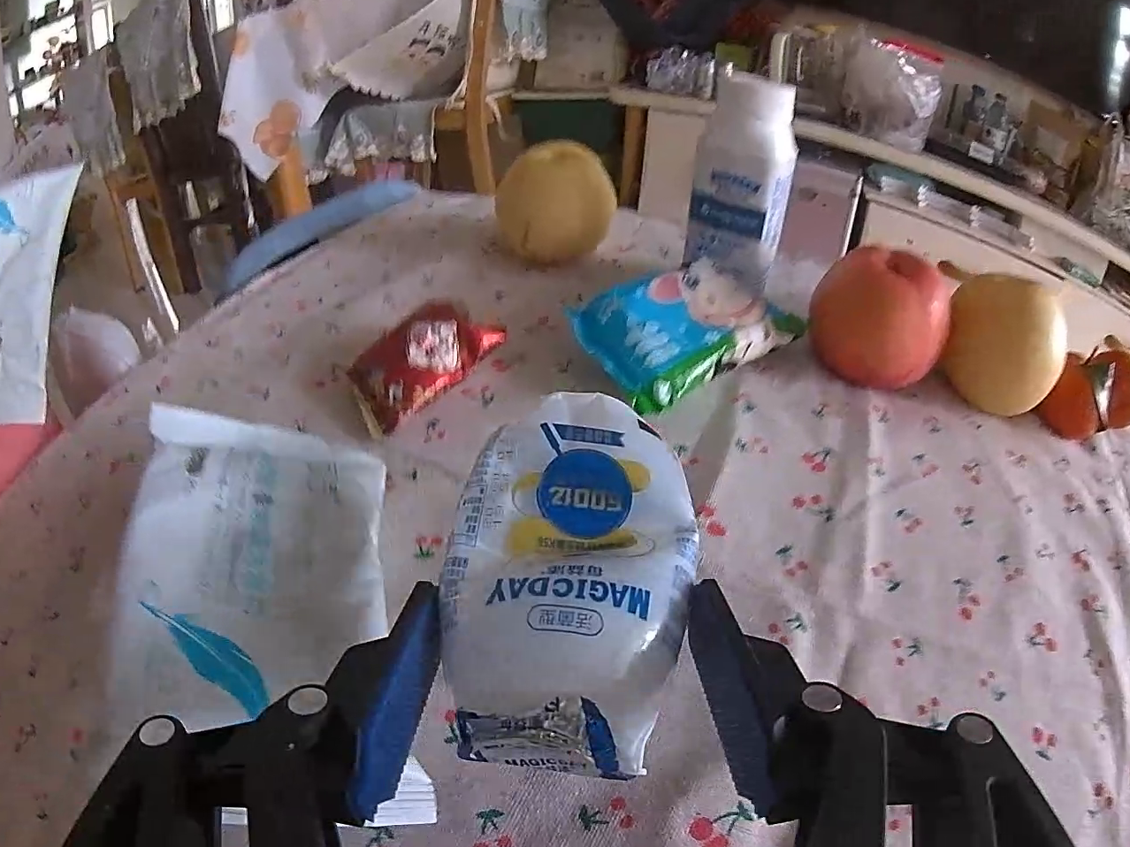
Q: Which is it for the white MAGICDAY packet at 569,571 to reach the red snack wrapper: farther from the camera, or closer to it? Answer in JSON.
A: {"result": "farther"}
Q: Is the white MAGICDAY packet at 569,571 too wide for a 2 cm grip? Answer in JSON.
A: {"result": true}
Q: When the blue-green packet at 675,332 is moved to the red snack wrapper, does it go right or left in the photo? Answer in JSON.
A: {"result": "left"}
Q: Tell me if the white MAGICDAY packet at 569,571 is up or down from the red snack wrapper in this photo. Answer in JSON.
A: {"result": "down"}
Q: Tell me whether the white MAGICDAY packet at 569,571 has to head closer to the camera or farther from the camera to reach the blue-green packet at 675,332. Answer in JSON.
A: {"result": "farther"}
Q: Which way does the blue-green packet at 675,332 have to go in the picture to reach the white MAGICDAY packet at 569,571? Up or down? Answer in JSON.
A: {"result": "down"}
